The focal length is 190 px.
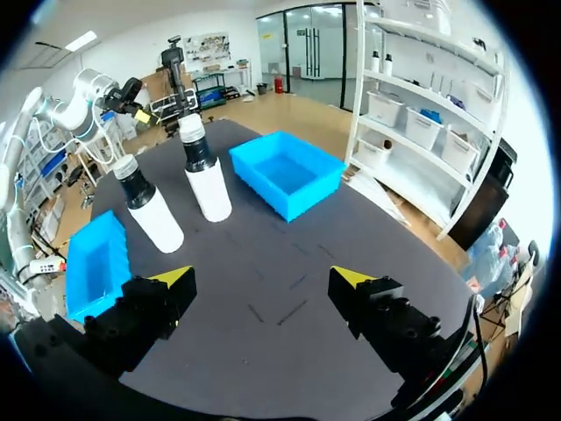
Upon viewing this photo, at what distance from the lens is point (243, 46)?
351.2 centimetres

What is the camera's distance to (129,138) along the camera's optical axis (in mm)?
2963

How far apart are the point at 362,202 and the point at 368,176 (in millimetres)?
1199

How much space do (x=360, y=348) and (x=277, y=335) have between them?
0.13 meters

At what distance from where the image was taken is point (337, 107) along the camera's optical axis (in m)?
3.26

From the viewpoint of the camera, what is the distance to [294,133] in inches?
93.36

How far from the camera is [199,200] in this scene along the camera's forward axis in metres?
0.34

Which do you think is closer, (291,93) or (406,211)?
(406,211)

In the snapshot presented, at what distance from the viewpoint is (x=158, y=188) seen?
473 millimetres

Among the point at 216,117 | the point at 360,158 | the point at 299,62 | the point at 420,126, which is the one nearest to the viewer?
the point at 420,126

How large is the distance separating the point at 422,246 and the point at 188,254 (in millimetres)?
482

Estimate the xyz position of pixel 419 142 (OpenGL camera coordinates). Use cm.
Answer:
(103.0, 43.5, -92.0)

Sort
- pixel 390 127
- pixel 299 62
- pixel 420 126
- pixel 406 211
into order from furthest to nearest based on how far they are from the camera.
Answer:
pixel 299 62, pixel 406 211, pixel 390 127, pixel 420 126

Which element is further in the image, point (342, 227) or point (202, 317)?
point (342, 227)

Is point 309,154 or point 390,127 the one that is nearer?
point 309,154

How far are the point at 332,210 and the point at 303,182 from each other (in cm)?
10.3

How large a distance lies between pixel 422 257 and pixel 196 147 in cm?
47.1

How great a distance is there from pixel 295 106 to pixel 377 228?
3.49 m

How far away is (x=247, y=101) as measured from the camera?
12.042 ft

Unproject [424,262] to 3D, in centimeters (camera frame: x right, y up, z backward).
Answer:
(31.1, -11.6, -26.4)

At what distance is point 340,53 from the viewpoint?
252.7 centimetres

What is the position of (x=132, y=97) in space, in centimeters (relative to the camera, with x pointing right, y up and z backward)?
(-39.8, 31.1, -35.6)

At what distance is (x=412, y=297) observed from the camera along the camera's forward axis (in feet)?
0.74
